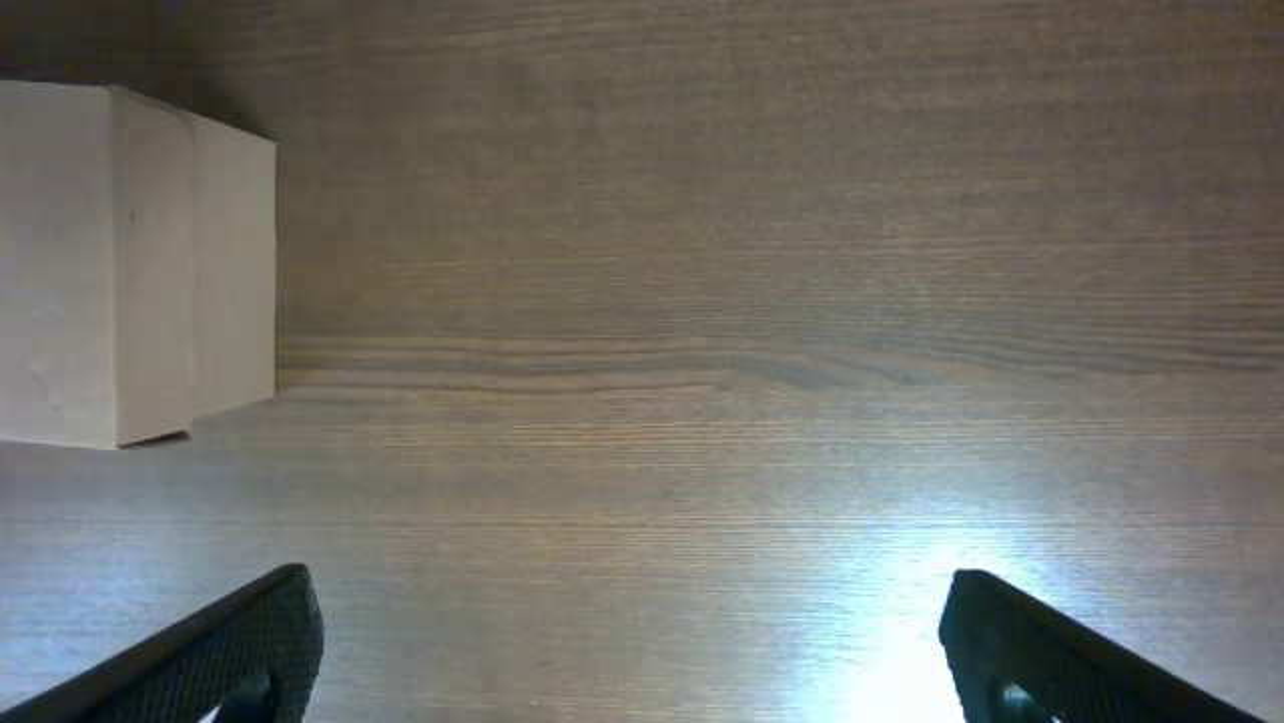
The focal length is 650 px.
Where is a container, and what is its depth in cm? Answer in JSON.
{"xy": [121, 262], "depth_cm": 24.6}
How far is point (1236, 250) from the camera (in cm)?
31.2
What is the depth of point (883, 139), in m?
0.317
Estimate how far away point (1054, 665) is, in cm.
7.1
